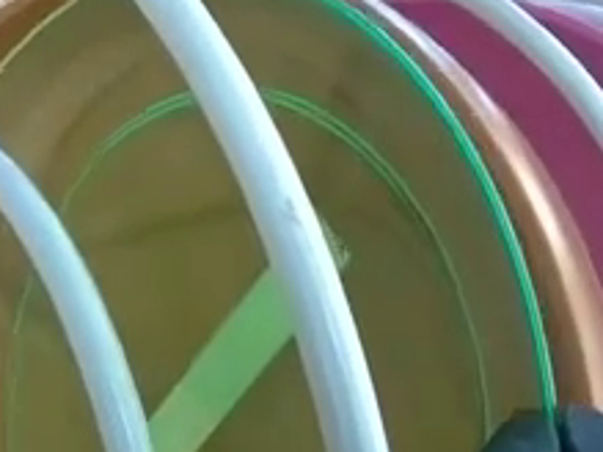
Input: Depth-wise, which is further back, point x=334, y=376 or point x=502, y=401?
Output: Point x=502, y=401 is the farther one.
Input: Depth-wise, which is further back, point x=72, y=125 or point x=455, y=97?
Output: Point x=72, y=125 is the farther one.
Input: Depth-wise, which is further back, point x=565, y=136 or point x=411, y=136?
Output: Point x=565, y=136 is the farther one.
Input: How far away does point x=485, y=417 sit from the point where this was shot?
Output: 12.0 cm or so.
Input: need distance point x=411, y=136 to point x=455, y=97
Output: Close to 0.9 cm.
